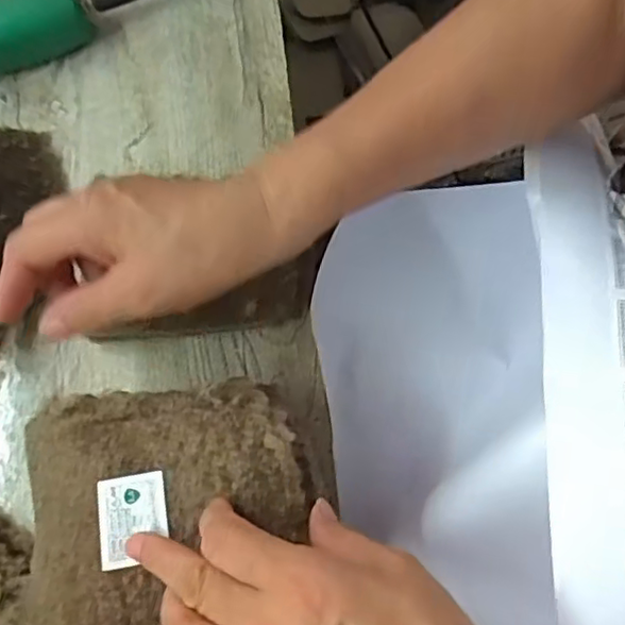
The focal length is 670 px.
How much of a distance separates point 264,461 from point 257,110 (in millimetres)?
253

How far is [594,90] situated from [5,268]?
29.1 centimetres

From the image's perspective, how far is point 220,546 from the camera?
25.9cm

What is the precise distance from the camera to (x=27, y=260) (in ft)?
1.01

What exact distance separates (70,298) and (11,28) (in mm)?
250

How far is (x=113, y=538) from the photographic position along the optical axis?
0.31m

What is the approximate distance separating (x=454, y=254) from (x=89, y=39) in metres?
0.29

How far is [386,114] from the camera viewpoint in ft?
1.02

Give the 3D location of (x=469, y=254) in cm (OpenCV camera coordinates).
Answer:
(10.0, -3.7, 42.1)

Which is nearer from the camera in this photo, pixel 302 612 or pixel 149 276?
pixel 302 612

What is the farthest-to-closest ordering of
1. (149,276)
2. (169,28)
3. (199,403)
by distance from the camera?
(169,28)
(199,403)
(149,276)

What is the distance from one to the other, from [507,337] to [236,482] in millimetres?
202

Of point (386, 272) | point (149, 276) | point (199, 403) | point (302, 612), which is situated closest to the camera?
point (302, 612)

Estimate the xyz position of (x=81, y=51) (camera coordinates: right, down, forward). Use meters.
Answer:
(-0.161, -0.183, 0.477)

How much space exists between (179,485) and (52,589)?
6.9cm

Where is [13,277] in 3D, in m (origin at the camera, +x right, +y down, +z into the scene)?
(-0.137, -0.016, 0.314)

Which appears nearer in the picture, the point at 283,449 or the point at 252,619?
the point at 252,619

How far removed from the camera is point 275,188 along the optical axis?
0.967ft

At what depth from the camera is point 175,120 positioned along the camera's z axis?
17.99 inches

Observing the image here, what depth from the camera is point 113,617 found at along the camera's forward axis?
294 mm

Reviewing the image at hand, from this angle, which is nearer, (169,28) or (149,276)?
(149,276)

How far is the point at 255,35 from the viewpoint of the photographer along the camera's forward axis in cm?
47.5

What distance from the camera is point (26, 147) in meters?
0.44
